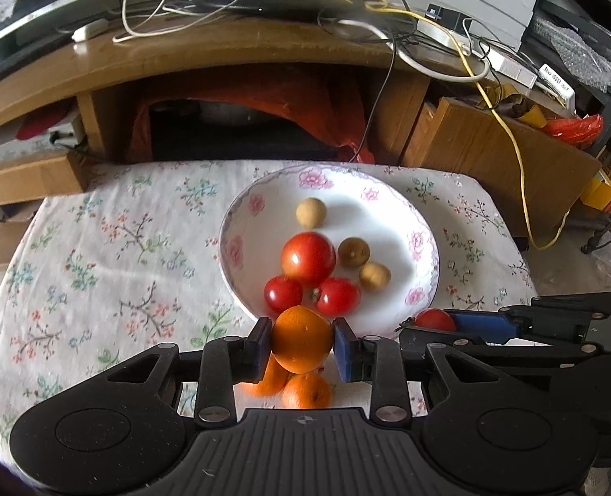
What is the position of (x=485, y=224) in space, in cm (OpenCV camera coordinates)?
(21.3, -2.9, 31.0)

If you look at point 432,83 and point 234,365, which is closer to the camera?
point 234,365

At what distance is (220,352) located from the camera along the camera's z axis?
0.090 metres

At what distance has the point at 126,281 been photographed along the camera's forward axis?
0.224m

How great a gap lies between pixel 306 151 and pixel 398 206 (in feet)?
0.563

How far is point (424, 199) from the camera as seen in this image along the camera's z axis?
0.325m

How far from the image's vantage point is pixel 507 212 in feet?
1.391

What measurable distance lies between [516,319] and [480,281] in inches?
5.60

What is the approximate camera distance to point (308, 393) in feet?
0.570

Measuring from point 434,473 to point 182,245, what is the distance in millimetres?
259

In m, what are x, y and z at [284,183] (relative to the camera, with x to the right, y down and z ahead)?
(-0.020, -0.061, 0.279)

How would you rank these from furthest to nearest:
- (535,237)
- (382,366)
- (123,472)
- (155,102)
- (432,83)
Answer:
(535,237)
(432,83)
(155,102)
(382,366)
(123,472)

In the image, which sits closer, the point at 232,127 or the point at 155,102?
the point at 155,102

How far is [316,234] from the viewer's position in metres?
0.225

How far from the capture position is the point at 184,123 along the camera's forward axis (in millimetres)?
356

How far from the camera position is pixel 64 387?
0.157 metres

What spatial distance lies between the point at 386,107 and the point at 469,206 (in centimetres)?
21.8

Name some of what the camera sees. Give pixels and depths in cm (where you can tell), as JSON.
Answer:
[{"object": "wooden desk", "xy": [209, 61], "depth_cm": 23.0}, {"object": "floral tablecloth", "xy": [104, 258], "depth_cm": 23.2}, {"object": "cardboard box", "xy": [34, 177]}, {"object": "flowered white bowl", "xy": [421, 242], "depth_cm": 25.5}, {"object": "orange tangerine", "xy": [302, 337], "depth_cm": 13.2}, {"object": "yellow cord", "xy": [510, 133]}]
